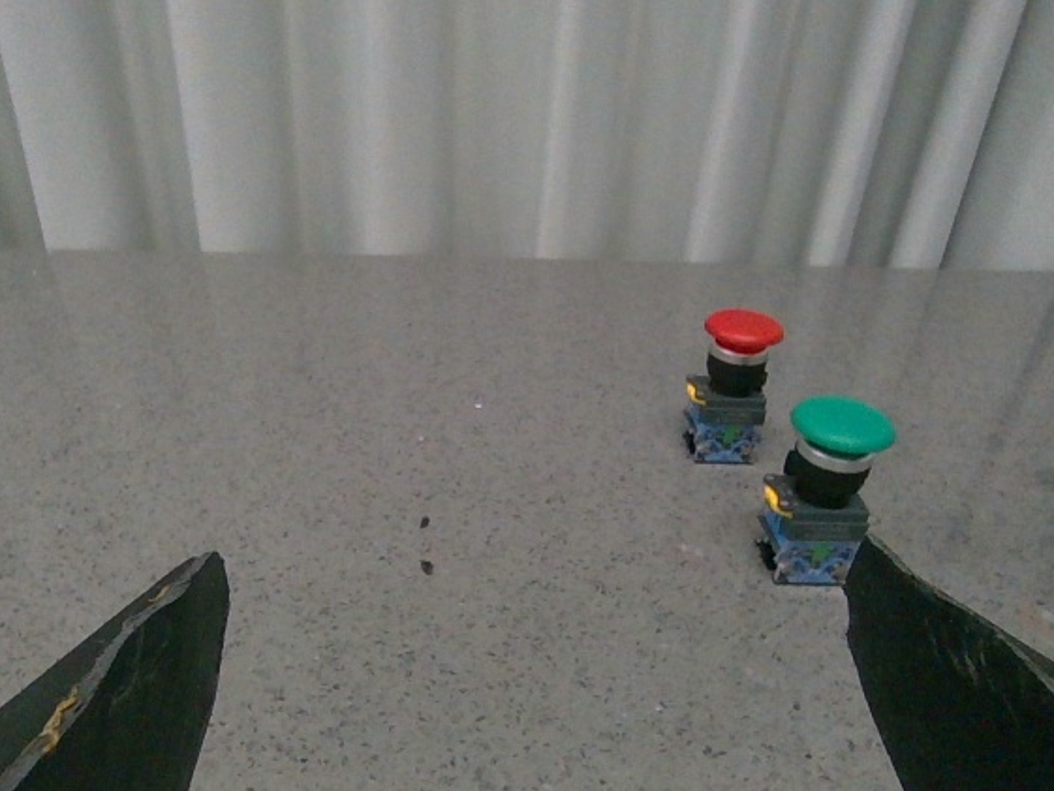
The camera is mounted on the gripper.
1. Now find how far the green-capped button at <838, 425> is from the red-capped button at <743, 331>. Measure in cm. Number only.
9.1
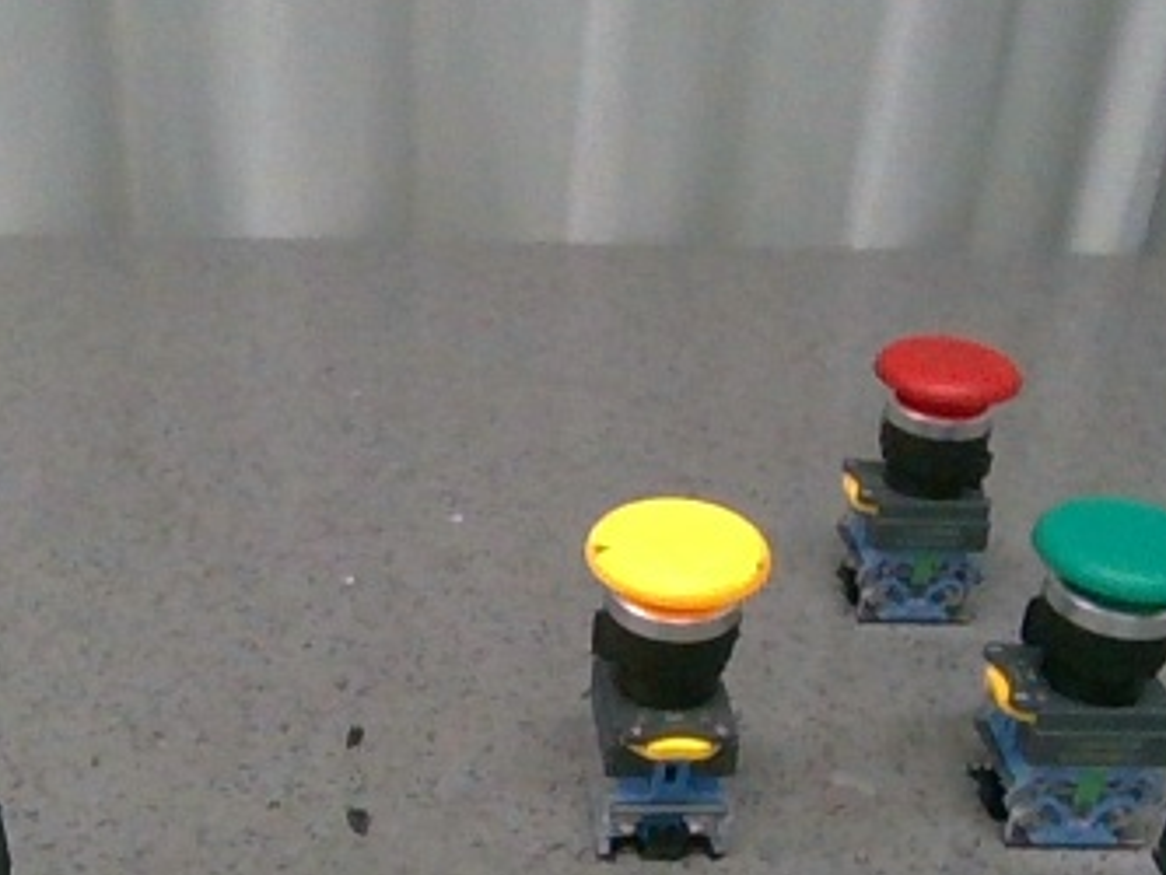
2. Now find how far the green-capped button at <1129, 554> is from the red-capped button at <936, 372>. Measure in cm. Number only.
9.6
